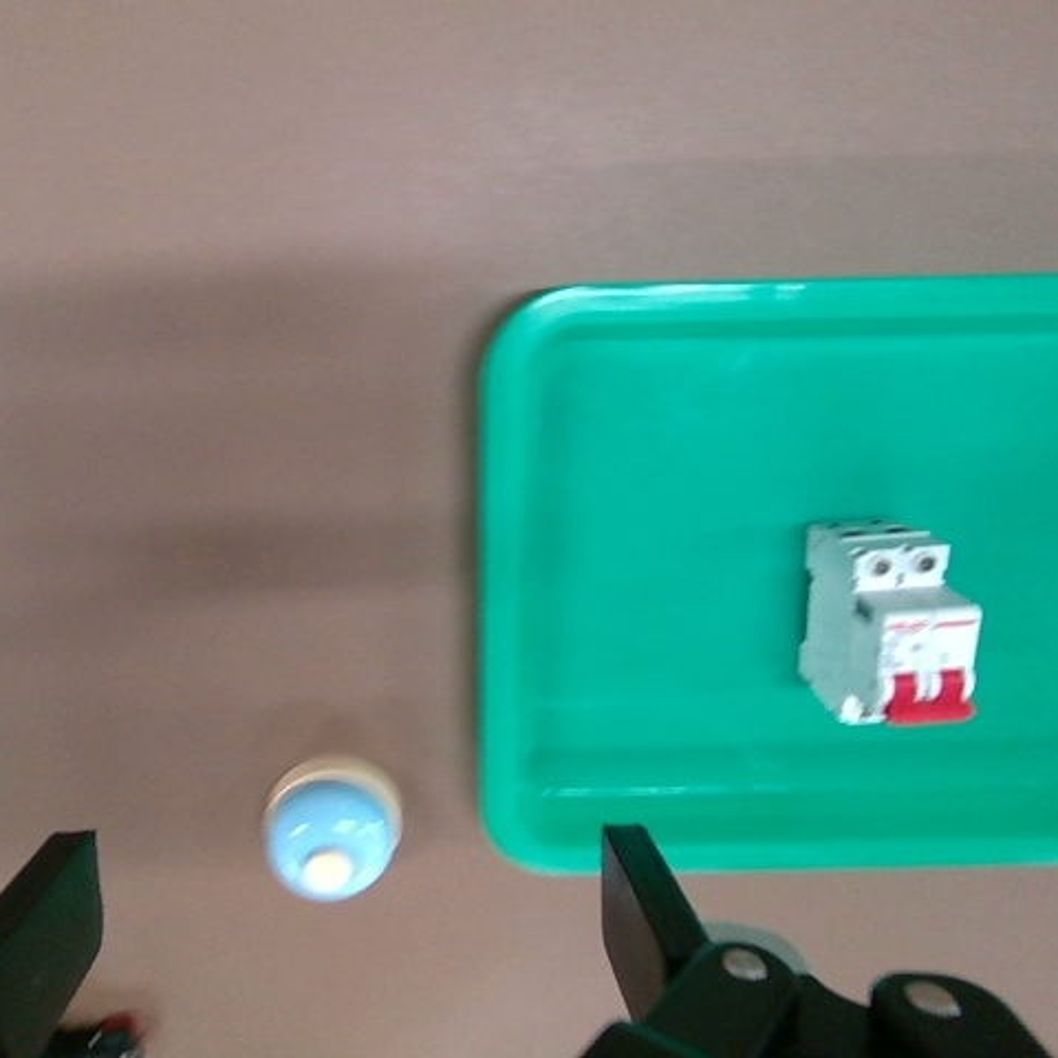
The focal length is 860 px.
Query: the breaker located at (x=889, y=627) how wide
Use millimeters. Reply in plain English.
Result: To fit around the breaker located at (x=889, y=627), the fingers should spread 67 mm.
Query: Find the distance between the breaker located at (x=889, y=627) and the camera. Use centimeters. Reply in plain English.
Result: The estimated depth of the breaker located at (x=889, y=627) from the camera is 31.5 cm.
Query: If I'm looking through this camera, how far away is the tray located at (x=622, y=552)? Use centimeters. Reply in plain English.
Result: Relative to the camera, the tray located at (x=622, y=552) sits at a depth of 37.3 cm.
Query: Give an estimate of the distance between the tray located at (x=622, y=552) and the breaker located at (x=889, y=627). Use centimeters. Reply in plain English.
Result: In the real scene, the tray located at (x=622, y=552) and the breaker located at (x=889, y=627) are separated by 10.6 cm, point to point.
